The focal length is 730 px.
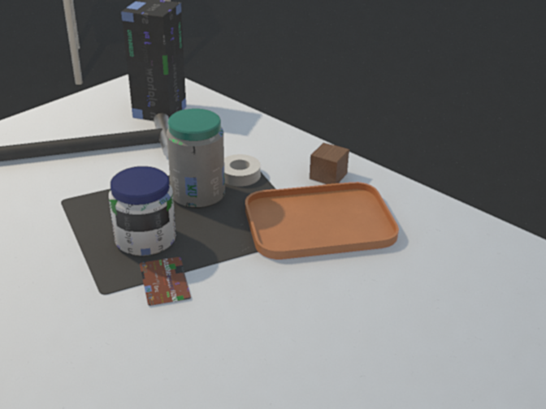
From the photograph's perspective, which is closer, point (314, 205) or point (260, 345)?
point (260, 345)

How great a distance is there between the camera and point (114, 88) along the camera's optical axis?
55.36 inches

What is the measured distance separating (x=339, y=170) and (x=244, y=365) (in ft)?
1.326

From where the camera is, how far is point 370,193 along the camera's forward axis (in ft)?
3.628

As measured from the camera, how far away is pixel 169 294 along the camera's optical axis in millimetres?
911

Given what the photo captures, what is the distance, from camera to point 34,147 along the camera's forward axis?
3.841 feet

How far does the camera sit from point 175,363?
32.30 inches

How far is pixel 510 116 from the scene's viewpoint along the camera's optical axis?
280.0 cm

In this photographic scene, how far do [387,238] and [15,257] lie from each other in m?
0.500

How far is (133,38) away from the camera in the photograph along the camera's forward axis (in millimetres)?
1218

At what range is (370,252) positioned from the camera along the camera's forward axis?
993 millimetres

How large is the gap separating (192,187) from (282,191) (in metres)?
0.137

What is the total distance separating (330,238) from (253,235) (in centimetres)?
10.6

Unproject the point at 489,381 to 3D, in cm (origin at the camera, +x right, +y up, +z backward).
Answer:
(23.9, -19.6, -80.4)

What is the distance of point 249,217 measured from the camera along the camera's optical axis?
3.381 feet

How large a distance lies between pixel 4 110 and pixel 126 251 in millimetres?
2023

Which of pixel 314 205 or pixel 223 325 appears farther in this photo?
pixel 314 205

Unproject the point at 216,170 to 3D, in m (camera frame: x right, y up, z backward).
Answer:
(-0.081, 0.048, -1.046)

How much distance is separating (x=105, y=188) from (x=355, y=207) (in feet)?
1.248

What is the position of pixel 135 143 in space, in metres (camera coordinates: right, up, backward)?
(-0.228, 0.102, -1.210)
